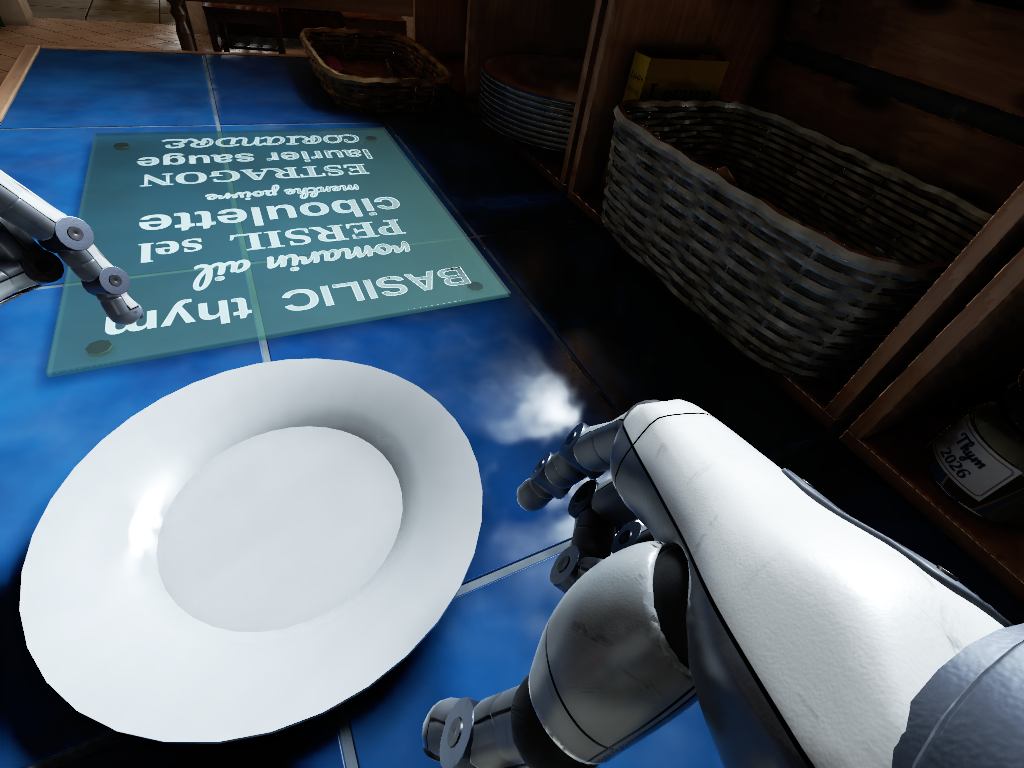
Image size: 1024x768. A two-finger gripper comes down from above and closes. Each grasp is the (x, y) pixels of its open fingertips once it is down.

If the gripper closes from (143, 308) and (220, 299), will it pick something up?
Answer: No

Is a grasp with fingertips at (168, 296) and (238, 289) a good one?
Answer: Yes

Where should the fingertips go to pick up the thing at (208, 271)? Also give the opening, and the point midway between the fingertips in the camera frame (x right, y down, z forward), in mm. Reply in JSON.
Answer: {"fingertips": [[178, 288], [255, 274]], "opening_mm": 57, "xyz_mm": [-242, -85, 401]}

